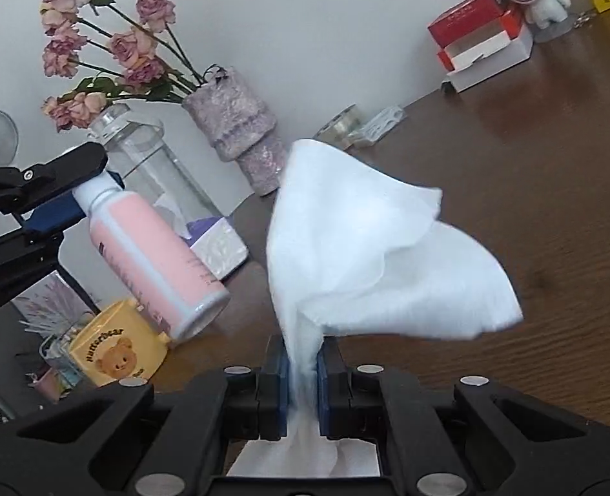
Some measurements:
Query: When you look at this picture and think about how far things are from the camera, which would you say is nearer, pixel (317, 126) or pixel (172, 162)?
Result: Pixel (172, 162) sits closer.
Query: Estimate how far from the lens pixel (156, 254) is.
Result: That's 18.8 centimeters.
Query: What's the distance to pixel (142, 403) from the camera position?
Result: 8.1 centimeters, roughly.
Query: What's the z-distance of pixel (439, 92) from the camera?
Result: About 65.1 centimeters from the camera.
